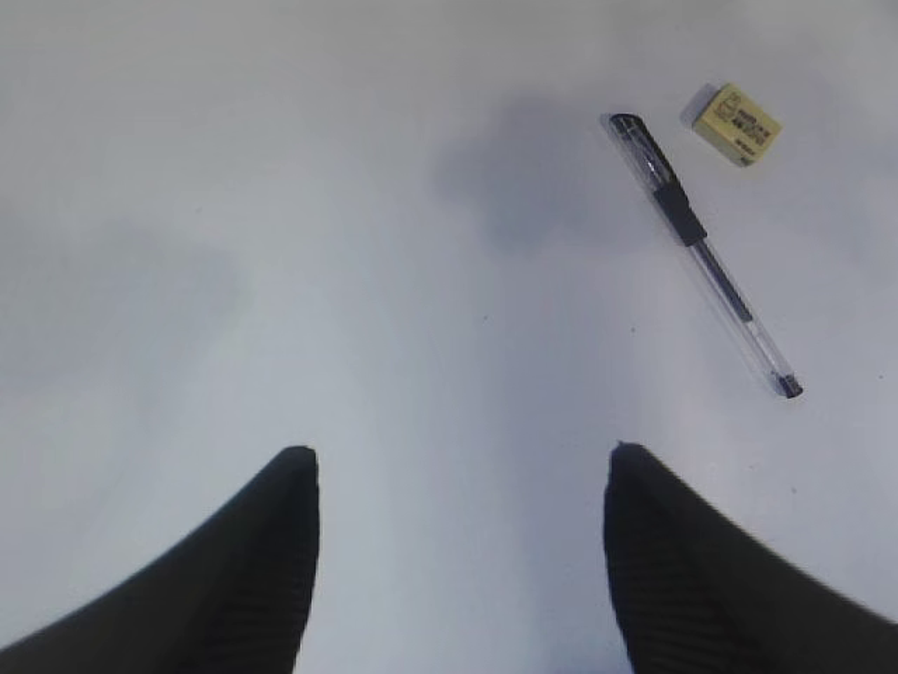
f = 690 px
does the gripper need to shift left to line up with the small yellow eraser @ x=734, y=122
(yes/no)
No
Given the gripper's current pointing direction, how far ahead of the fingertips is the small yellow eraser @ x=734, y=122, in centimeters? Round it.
Around 22 cm forward.
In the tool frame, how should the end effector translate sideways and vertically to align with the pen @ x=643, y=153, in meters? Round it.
The gripper should go 0.08 m right and 0.03 m up.
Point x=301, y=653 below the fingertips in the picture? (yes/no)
Yes.
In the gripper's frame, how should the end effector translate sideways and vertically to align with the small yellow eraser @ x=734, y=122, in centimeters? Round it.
You'd move 12 cm right and 4 cm up.
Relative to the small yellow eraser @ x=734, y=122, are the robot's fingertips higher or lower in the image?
In the image, the robot's fingertips appear lower than the small yellow eraser @ x=734, y=122.
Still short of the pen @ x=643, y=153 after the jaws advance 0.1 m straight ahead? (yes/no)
Yes
